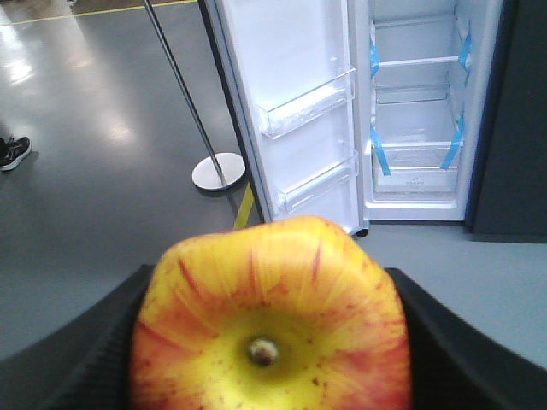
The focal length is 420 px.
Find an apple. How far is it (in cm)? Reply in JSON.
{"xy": [268, 325], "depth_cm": 9.1}
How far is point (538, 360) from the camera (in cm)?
119.2
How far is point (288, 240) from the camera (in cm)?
9.1
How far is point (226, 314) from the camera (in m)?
0.090
